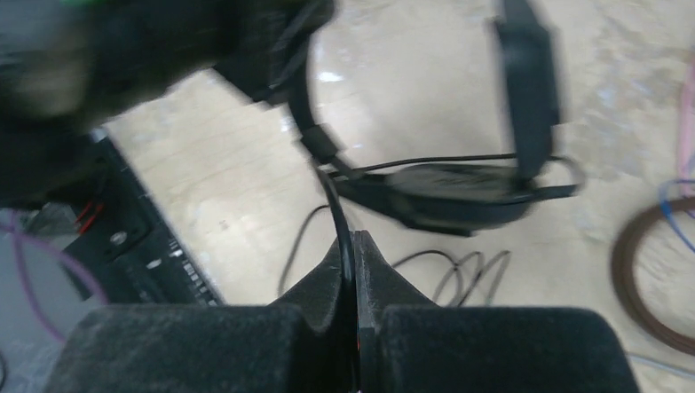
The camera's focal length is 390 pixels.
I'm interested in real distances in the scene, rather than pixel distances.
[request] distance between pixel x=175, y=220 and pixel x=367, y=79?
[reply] 27.4 cm.
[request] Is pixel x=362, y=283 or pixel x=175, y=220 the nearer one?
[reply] Pixel x=362, y=283.
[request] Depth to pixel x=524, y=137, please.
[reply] 19.0 cm.
